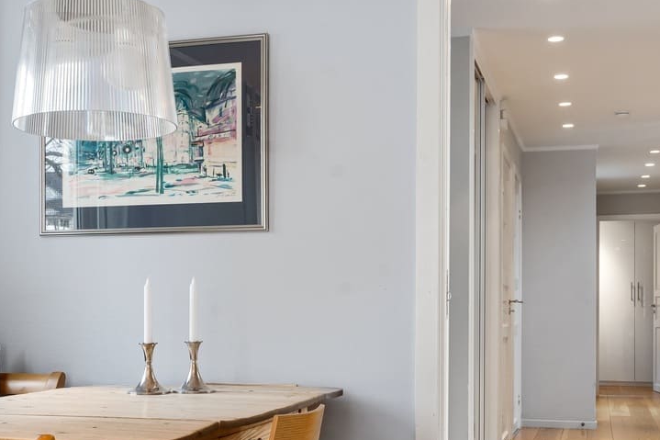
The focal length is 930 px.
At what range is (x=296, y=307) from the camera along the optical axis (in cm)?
295

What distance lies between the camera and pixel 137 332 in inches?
122

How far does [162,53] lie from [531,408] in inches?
249

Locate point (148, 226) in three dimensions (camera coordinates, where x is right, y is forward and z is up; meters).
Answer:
(-0.61, 3.10, -0.02)

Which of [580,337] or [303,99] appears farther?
[580,337]

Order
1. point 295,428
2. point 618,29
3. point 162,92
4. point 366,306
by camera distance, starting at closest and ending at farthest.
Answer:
point 295,428 → point 162,92 → point 366,306 → point 618,29

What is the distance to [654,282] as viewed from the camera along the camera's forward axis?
11388 millimetres

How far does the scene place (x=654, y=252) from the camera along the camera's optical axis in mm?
11488

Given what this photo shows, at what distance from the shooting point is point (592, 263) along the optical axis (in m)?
7.89

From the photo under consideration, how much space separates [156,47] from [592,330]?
6.21 metres

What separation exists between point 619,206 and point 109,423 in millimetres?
9758

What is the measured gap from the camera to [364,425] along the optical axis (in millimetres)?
2833

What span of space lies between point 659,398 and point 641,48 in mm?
6304

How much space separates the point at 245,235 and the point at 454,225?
1.81 metres

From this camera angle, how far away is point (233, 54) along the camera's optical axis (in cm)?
307

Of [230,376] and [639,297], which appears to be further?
[639,297]

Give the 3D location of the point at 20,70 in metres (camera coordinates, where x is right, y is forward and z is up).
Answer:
(-0.77, 2.33, 0.37)

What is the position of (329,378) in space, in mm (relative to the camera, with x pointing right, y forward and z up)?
(-3, 2886, -498)

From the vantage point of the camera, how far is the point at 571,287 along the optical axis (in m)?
7.92

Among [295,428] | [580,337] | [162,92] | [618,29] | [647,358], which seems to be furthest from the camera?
[647,358]

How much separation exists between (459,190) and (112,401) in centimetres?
266

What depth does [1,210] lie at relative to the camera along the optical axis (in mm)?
3284

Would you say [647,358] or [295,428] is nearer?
[295,428]
